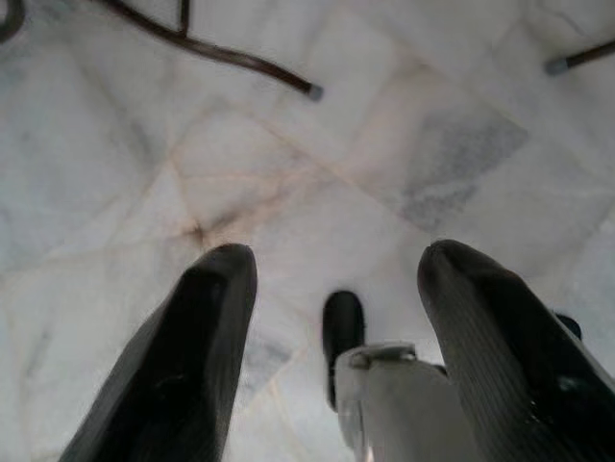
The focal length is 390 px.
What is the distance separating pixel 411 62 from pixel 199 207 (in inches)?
18.14

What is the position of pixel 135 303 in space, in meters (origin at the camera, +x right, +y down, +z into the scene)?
(-0.305, 0.123, 0.674)

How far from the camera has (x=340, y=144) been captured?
685mm

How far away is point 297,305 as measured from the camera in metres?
0.67

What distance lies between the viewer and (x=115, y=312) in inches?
26.52

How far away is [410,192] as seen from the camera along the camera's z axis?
678 millimetres

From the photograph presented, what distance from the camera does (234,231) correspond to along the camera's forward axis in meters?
0.68

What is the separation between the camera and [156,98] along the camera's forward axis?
711mm

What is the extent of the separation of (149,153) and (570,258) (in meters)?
0.75

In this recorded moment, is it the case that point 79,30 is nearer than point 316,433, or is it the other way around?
point 316,433

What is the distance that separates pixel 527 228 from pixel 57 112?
90.2 centimetres

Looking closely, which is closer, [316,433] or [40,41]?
[316,433]

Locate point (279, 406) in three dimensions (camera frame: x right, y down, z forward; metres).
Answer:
(-0.053, 0.291, 0.653)

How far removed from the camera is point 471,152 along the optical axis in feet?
2.23

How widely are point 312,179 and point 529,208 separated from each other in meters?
0.38

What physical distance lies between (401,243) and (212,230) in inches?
12.87

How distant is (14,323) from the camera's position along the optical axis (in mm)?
676

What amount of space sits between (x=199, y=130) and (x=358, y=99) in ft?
0.95

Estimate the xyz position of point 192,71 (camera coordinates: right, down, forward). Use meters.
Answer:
(-0.215, -0.293, 0.706)

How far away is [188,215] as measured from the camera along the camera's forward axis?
0.68 metres
